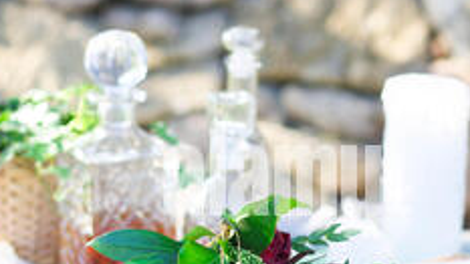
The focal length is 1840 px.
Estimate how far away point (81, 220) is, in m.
2.07
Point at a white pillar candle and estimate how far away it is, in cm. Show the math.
Pixel: (424, 164)
Opposite edges: (422, 258), (428, 75)
Size in pixels = sqrt((428 - 422)**2 + (258 - 75)**2) = 183 px
Physical size ~ 20.4 cm
Depth = focal length * physical size / size in pixels = 1840 * 20.4 / 183 = 205.1 cm
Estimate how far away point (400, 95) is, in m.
2.03
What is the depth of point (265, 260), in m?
1.64
